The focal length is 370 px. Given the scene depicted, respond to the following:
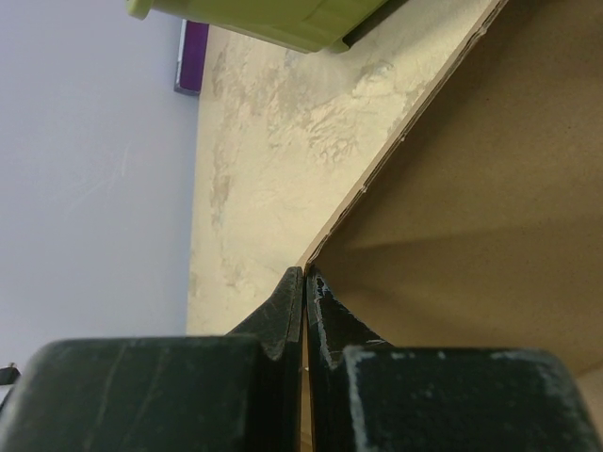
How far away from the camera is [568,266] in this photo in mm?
161

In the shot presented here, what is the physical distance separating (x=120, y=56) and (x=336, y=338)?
29.70 inches

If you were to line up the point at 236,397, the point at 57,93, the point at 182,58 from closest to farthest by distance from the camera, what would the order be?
the point at 236,397 → the point at 57,93 → the point at 182,58

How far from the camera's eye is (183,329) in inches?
27.64

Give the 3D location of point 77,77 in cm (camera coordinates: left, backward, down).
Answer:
(39.3, -62.2, -26.2)

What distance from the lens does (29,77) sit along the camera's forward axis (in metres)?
0.586

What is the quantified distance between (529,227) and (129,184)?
2.152ft

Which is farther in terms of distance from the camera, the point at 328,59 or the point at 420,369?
the point at 328,59

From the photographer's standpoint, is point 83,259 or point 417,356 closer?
point 417,356

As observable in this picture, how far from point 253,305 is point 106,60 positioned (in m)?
0.529

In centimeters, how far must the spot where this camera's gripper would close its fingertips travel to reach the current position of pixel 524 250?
10.0

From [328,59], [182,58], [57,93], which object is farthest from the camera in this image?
[182,58]

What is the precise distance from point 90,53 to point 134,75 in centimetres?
7.3

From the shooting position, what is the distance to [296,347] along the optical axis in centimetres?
7.6

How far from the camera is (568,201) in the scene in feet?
0.509

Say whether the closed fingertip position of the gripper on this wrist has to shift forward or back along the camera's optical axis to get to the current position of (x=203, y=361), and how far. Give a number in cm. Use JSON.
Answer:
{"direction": "back", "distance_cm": 11.7}

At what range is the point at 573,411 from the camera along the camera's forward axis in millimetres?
30

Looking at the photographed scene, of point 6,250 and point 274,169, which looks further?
point 6,250

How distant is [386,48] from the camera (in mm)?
276

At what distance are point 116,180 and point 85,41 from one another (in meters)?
0.241

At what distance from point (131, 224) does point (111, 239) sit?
4.2 centimetres

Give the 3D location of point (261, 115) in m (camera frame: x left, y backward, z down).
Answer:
(0.058, -0.455, -0.143)

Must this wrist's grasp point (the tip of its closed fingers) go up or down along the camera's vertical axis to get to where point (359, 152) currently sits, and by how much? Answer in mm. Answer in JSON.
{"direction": "up", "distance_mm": 81}

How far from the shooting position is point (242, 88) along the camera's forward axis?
51.4cm

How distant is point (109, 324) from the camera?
63.6cm

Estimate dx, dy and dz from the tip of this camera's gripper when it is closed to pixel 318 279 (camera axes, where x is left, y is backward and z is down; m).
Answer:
(-0.005, 0.023, -0.002)

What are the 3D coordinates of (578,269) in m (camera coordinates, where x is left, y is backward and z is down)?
(-0.118, -0.160, 0.017)
